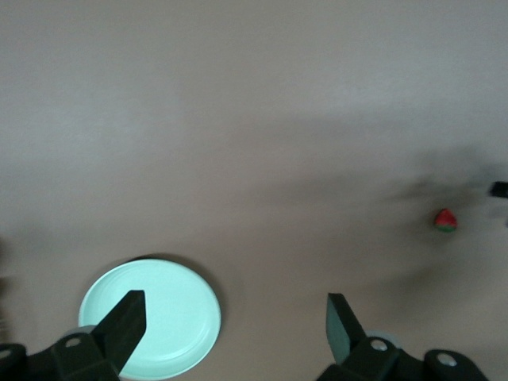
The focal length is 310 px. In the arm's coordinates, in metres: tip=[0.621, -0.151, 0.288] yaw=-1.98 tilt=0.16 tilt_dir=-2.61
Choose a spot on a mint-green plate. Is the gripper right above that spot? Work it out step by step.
Mint-green plate: at (152, 318)
Going straight down, the gripper lands at: (223, 201)
Offset right in the image ≈ -0.117 m
Offset up in the image ≈ -0.177 m
Image right, in the arm's axes = (cos(yaw), sin(yaw)) = (cos(-1.98), sin(-1.98)) = (-0.398, -0.917)
Image up, in the arm's axes = (-sin(yaw), cos(yaw)) = (0.917, -0.398)
Move = offset right × image right + offset up × image up = -0.117 × (-0.398, -0.917) + (-0.177) × (0.917, -0.398) = (-0.116, 0.178) m
Goal = tip + move = (0.621, -0.151) + (-0.116, 0.178) = (0.505, 0.027) m
Distance to move = √((-0.116)² + 0.178²) = 0.212 m
Lined up (within 0.02 m)? 0.212 ≥ 0.02, so no
